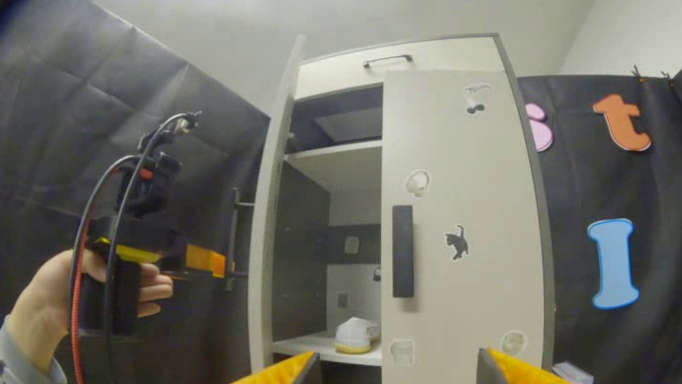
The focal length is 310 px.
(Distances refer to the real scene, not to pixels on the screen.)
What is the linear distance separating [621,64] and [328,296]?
204.4cm

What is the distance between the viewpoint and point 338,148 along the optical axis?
0.637m

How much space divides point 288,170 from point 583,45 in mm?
2410

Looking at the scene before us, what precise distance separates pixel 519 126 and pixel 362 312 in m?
0.619

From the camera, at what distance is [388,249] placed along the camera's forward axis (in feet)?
1.472

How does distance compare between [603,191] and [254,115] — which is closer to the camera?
[603,191]

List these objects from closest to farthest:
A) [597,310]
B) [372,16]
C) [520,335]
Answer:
[520,335]
[597,310]
[372,16]

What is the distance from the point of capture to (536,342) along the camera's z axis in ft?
1.058

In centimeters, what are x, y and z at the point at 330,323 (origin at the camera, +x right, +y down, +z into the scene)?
(-4.1, 39.9, 75.3)

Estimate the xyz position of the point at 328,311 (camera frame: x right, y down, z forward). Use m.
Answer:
(-0.045, 0.363, 0.769)

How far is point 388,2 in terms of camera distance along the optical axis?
167.7 cm

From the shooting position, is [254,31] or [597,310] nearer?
[597,310]

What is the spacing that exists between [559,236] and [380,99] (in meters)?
0.700

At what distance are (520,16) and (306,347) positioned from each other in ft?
8.290

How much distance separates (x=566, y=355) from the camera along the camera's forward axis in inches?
23.20

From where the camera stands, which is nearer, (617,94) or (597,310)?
(597,310)

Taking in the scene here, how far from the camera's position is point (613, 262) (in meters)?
0.616

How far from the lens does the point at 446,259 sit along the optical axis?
1.393 ft

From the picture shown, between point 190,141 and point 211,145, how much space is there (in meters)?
0.093

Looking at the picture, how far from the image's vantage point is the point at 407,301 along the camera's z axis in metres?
0.413

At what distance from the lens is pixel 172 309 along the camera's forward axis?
91.4 centimetres

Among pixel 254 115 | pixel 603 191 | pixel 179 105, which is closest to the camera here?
pixel 603 191

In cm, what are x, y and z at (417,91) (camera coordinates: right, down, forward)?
(14.1, -22.9, 56.0)
